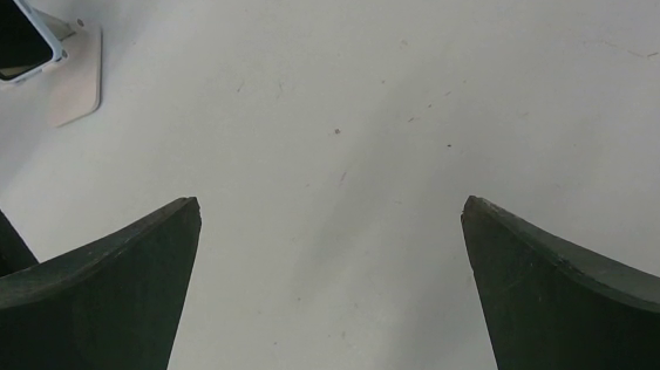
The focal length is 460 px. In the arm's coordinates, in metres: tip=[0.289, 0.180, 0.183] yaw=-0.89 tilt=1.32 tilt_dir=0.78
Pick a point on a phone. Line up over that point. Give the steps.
Phone: at (1, 28)
Going straight down, the gripper lands at: (423, 281)
Error right in the picture ≈ -0.336 m
Error up in the picture ≈ 0.221 m
Picture right, in the arm's axes = (cos(yaw), sin(yaw)) = (cos(-0.89), sin(-0.89)) = (0.629, -0.777)
Picture up, in the arm's axes = (-sin(yaw), cos(yaw)) = (0.777, 0.629)
Move = error right * picture right + error up * picture up = -0.336 * (0.629, -0.777) + 0.221 * (0.777, 0.629) = (-0.040, 0.400) m
New position = tip + move = (0.289, 0.180) + (-0.040, 0.400) = (0.249, 0.580) m
Distance to move = sqrt((-0.040)^2 + 0.400^2) = 0.402 m
Already lined up (within 0.02 m)? 0.402 >= 0.02, so no
